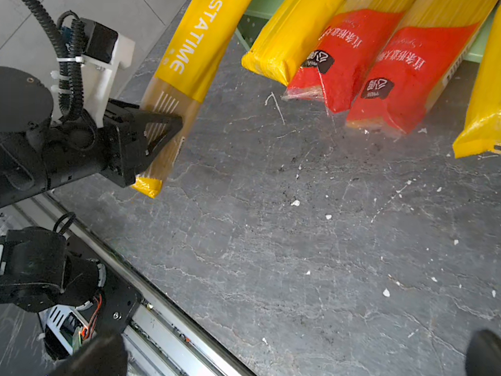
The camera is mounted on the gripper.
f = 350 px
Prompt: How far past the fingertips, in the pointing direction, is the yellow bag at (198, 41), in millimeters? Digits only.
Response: 370

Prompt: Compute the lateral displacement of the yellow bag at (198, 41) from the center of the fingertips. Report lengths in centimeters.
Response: 12.9 left

